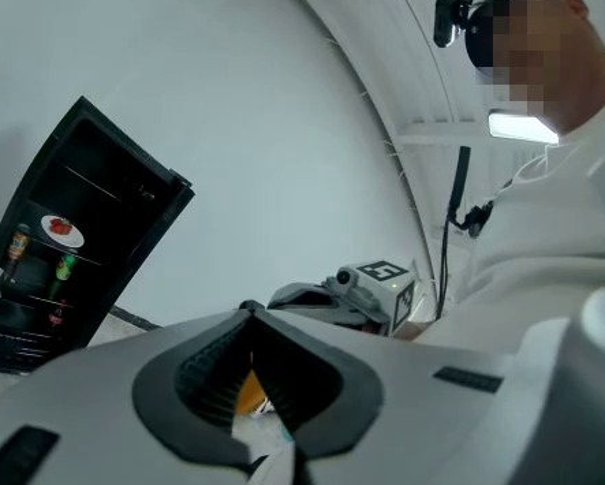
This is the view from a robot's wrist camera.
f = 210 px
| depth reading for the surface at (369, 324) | 22.3cm |
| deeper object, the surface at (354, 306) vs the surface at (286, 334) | the surface at (354, 306) |
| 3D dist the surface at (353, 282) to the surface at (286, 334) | 17.8cm |
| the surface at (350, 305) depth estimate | 24.6cm |
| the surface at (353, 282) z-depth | 25.3cm |
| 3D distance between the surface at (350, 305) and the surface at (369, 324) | 3.2cm |
